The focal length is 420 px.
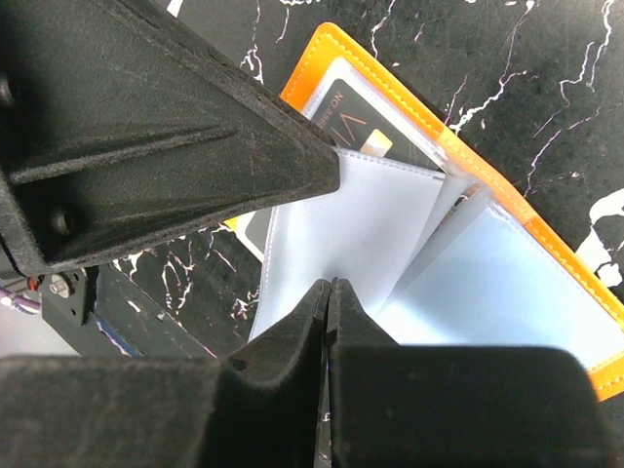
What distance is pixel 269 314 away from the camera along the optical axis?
0.175 metres

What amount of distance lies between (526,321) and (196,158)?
116mm

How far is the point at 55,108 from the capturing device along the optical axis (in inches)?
3.85

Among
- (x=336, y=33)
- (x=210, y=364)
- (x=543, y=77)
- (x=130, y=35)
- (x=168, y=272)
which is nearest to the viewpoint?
(x=210, y=364)

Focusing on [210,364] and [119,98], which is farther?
[119,98]

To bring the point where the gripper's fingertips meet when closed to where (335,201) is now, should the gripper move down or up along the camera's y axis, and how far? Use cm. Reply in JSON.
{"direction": "up", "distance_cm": 3.0}

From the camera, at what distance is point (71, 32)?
91mm

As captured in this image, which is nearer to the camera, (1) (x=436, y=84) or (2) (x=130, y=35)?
(2) (x=130, y=35)

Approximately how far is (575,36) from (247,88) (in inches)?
3.70

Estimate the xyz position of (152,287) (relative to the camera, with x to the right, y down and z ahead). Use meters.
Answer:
(-0.100, 0.034, 0.277)

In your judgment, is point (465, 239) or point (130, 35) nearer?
point (130, 35)

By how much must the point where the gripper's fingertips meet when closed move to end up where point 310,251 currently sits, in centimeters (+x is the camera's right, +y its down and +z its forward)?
(-0.6, -1.3, 0.5)

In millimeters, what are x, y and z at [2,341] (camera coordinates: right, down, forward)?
(-322, 113, 468)

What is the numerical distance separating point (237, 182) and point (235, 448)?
0.086 m

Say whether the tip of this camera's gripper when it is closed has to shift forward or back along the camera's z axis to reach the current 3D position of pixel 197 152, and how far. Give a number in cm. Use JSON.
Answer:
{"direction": "back", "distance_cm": 3.8}

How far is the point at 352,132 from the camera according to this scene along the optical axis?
152 mm

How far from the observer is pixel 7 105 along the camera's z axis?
92mm

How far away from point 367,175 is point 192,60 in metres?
0.062

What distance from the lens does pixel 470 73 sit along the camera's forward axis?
13.3cm

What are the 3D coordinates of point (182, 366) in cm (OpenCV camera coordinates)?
(-1.0, 1.0, 3.4)

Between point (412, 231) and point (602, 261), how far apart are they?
0.206 feet

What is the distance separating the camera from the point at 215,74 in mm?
100

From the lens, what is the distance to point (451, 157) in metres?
0.140

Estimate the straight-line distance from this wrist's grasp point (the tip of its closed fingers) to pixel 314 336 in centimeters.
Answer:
5.8

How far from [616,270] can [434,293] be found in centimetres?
6.0

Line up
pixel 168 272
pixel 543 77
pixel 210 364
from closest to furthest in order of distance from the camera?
pixel 210 364 → pixel 543 77 → pixel 168 272

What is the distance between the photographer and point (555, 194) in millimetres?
131
